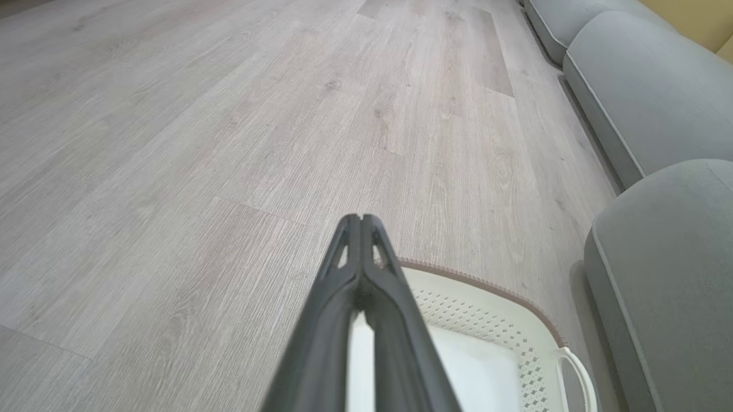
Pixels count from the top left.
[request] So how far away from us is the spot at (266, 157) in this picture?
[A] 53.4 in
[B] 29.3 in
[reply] [B] 29.3 in
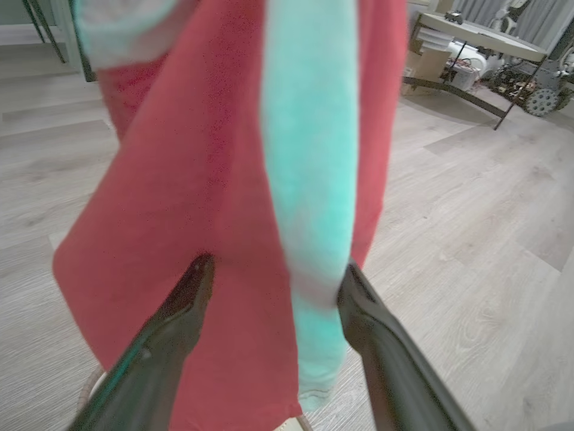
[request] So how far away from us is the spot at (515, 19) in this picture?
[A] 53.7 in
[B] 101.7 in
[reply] [B] 101.7 in
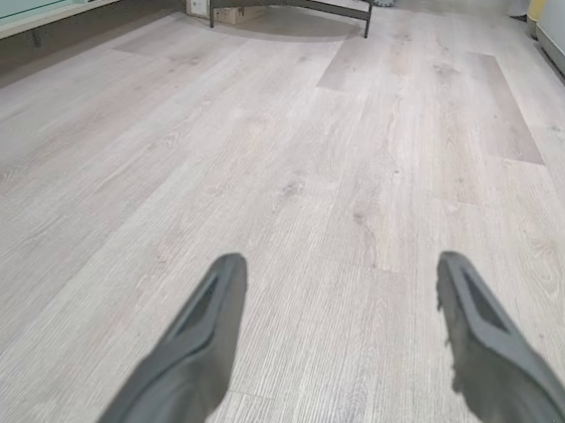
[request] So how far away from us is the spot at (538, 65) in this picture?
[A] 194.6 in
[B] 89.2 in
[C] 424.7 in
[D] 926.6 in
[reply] [B] 89.2 in
